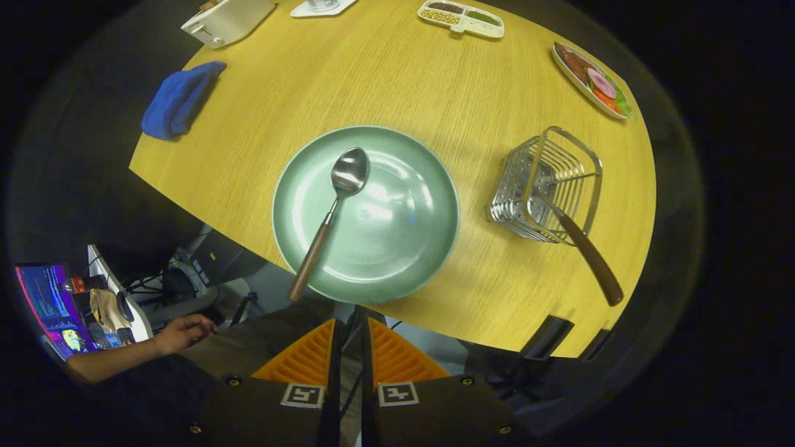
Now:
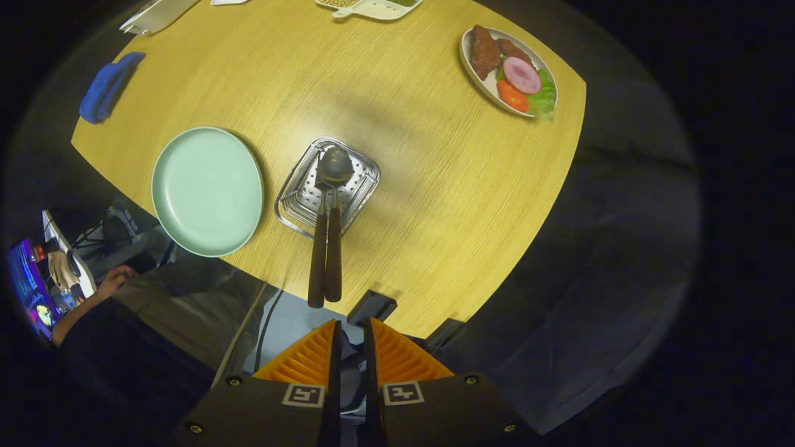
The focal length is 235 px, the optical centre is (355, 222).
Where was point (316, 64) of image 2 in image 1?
[463, 73]
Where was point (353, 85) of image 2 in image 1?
[506, 95]
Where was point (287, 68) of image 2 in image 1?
[434, 75]
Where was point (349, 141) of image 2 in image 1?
[526, 150]
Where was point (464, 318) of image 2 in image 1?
[610, 326]
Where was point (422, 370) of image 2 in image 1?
on the gripper
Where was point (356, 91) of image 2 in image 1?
[510, 100]
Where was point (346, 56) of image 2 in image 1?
[486, 68]
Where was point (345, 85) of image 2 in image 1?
[500, 95]
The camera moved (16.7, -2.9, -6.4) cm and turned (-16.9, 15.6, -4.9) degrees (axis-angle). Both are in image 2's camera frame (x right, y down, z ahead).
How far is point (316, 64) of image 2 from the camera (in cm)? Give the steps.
In image 1: (463, 73)
Lens distortion: too large to triangulate
Estimated depth ≈ 25.1 cm
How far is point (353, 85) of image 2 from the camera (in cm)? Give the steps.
In image 1: (506, 95)
Lens distortion: too large to triangulate
Estimated depth ≈ 26.6 cm
